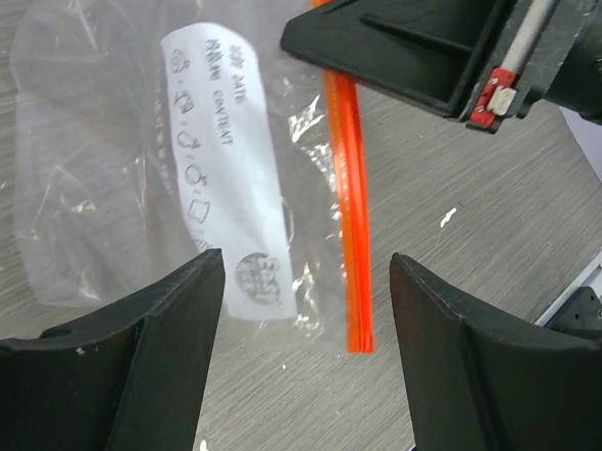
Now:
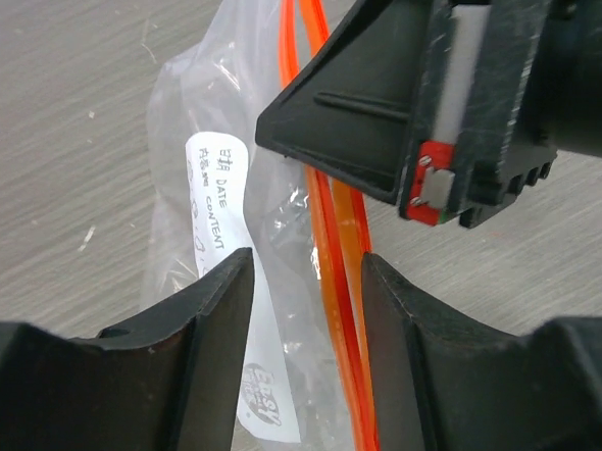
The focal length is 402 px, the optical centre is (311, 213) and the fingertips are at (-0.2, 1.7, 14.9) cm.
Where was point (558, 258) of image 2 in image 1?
[400, 216]
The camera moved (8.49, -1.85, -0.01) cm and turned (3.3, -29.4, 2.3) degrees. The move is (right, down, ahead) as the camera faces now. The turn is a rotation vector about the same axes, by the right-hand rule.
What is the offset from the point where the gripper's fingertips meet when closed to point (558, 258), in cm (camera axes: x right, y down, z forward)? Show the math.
Match in image 1: (400, 216)
Lens distortion: small
Without the rotation = (400, 216) rotated by (-3.3, 29.4, -2.3) degrees = (673, 235)
Parallax in x = 673 - 558 = 115 px
Pixels from centre = 673 - 311 = 362 px
Depth = (focal length * move right - pixels from centre * move ahead) / parallax = (402 * 8.49 - 362 * (-0.01)) / 115 = (3412.98 - (-3.62)) / 115 = 3416.6 / 115 = 29.7 cm
Right of the camera ≈ 18.5 cm
Down from the camera ≈ 3.4 cm
Offset = (right, down, depth) - fingertips = (18.5, 3.4, 29.7) - (-0.2, 1.7, 14.9) = (18.7, 1.7, 14.8) cm
If I closed now, would that point be between the fingertips? no
